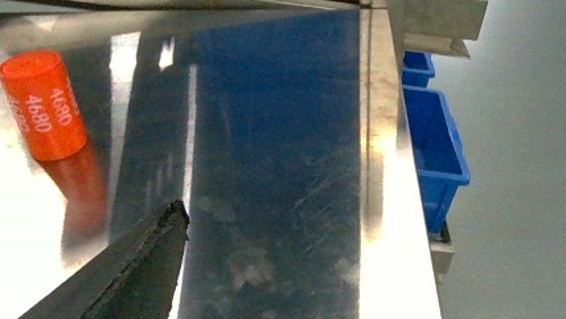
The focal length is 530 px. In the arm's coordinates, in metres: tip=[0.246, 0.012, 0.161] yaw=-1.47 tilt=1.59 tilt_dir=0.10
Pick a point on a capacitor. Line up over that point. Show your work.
Capacitor: pixel (42, 105)
Spot straight below the gripper: below the picture
Gap right in the picture ≈ -0.258 m
Gap up in the picture ≈ 0.286 m
Picture right, in the arm's axes = (cos(yaw), sin(yaw)) = (cos(-1.47), sin(-1.47)) = (0.101, -0.995)
Picture up, in the arm's axes = (-sin(yaw), cos(yaw)) = (0.995, 0.101)
Move = gap right × picture right + gap up × picture up = -0.258 × (0.101, -0.995) + 0.286 × (0.995, 0.101) = (0.259, 0.286) m
Goal = tip + move = (0.246, 0.012) + (0.259, 0.286) = (0.505, 0.298) m
Length of the move = √(0.259² + 0.286²) = 0.386 m
Lined up already (within 0.02 m)? 0.386 ≥ 0.02, so no
